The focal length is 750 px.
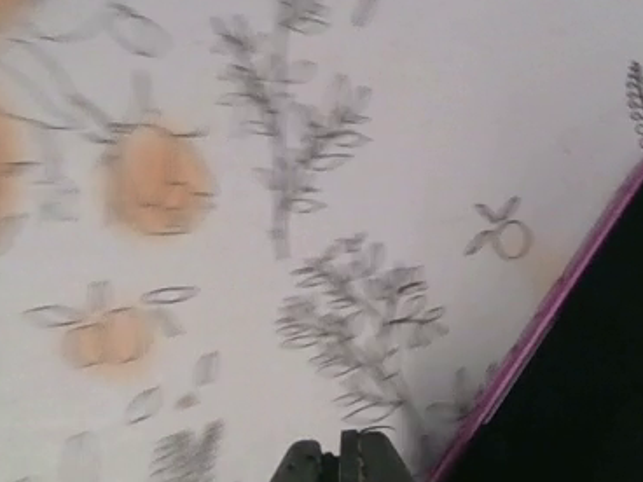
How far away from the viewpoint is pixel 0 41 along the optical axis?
12.7 cm

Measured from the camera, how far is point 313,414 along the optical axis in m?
0.12

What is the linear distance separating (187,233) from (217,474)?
0.04 meters

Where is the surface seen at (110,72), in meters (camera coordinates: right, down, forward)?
(-0.035, -0.028, 0.125)

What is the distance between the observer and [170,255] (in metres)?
0.12

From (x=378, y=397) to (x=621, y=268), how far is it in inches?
1.65

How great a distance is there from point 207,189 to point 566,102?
5.9 centimetres

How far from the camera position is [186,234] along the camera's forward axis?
0.12 metres

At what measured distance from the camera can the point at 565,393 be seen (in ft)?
0.36

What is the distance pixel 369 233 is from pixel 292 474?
4.9 cm

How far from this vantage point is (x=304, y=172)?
12.1 cm

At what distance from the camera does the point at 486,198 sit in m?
0.12

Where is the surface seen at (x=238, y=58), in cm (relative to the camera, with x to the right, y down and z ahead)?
(-1.4, -3.0, 12.3)

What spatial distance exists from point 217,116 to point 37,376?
0.05m

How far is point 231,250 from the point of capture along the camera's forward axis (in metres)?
0.12

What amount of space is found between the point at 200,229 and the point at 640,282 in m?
0.07

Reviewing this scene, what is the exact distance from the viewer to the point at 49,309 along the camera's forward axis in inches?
4.96

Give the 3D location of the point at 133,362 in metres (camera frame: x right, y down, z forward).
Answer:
(-0.031, 0.020, 0.124)
